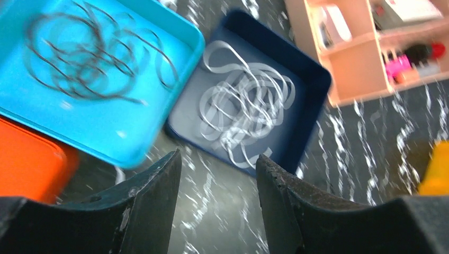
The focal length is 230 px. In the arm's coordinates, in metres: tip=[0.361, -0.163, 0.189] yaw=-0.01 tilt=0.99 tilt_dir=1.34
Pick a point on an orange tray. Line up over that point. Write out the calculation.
Orange tray: pixel (39, 161)
Spot straight below the gripper: (178, 151)
Error right in the picture ≈ -0.143 m
Error up in the picture ≈ -0.008 m
Picture right, in the arm's axes = (cos(yaw), sin(yaw)) = (cos(-0.01), sin(-0.01)) = (1.000, -0.010)
Picture up, in the arm's axes = (-sin(yaw), cos(yaw)) = (0.010, 1.000)
Move = error right × picture right + error up × picture up = -0.143 × (1.000, -0.010) + (-0.008) × (0.010, 1.000) = (-0.143, -0.007) m
Goal = tip + move = (0.361, -0.163) + (-0.143, -0.007) = (0.218, -0.170) m
Distance to move = √((-0.143)² + (-0.007)²) = 0.143 m
Lined up before moving (within 0.02 m)? 0.143 ≥ 0.02, so no
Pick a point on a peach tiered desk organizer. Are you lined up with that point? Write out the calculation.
Peach tiered desk organizer: pixel (351, 59)
Spot straight below the gripper: (178, 151)
Error right in the picture ≈ 0.263 m
Error up in the picture ≈ 0.146 m
Picture right, in the arm's axes = (cos(yaw), sin(yaw)) = (cos(-0.01), sin(-0.01)) = (1.000, -0.010)
Picture up, in the arm's axes = (-sin(yaw), cos(yaw)) = (0.010, 1.000)
Move = error right × picture right + error up × picture up = 0.263 × (1.000, -0.010) + 0.146 × (0.010, 1.000) = (0.264, 0.143) m
Goal = tip + move = (0.361, -0.163) + (0.264, 0.143) = (0.625, -0.020) m
Distance to move = √(0.264² + 0.143²) = 0.300 m
Lined up (within 0.02 m)? 0.300 ≥ 0.02, so no
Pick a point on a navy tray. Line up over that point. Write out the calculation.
Navy tray: pixel (261, 47)
Spot straight below the gripper: (178, 151)
Error right in the picture ≈ 0.119 m
Error up in the picture ≈ 0.158 m
Picture right, in the arm's axes = (cos(yaw), sin(yaw)) = (cos(-0.01), sin(-0.01)) = (1.000, -0.010)
Picture up, in the arm's axes = (-sin(yaw), cos(yaw)) = (0.010, 1.000)
Move = error right × picture right + error up × picture up = 0.119 × (1.000, -0.010) + 0.158 × (0.010, 1.000) = (0.121, 0.157) m
Goal = tip + move = (0.361, -0.163) + (0.121, 0.157) = (0.482, -0.006) m
Distance to move = √(0.121² + 0.157²) = 0.198 m
Lined up before moving (within 0.02 m)? 0.198 ≥ 0.02, so no
